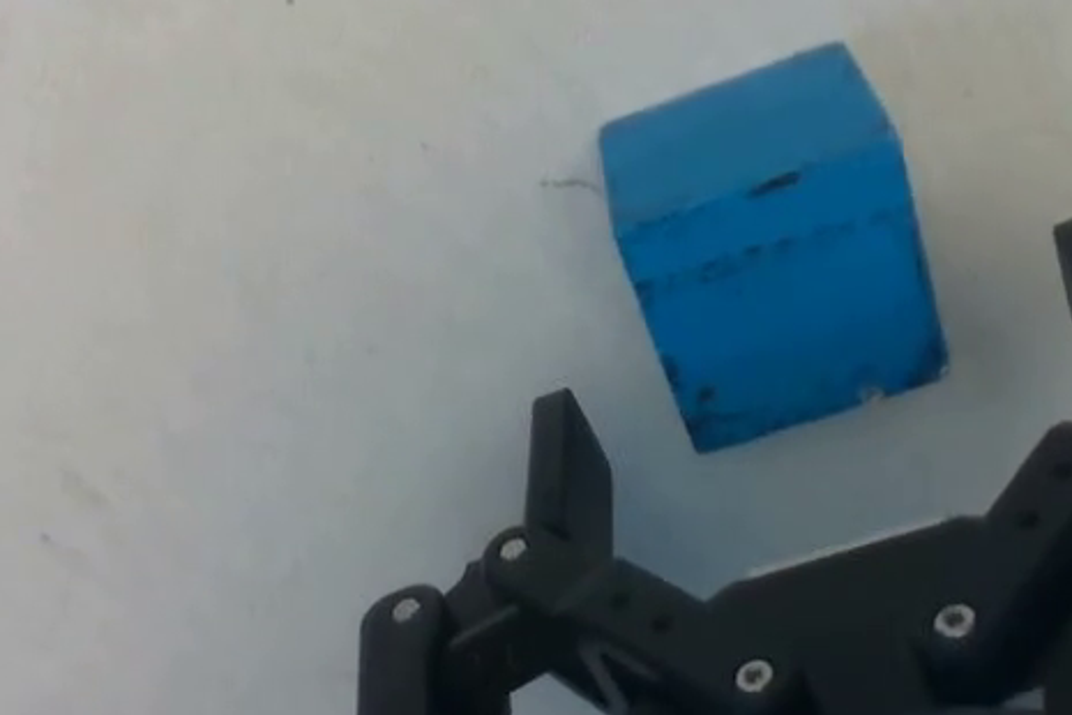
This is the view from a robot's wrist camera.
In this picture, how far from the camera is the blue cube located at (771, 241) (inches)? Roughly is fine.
Maybe 9 inches.

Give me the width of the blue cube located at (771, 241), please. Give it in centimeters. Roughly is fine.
I'd say 5 centimeters.

